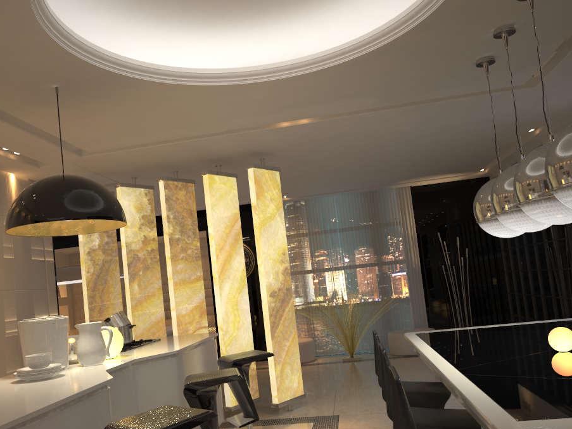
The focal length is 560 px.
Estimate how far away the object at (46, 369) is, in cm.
303.1
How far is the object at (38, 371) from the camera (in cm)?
303.0
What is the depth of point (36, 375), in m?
3.012
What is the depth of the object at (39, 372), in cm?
302.9
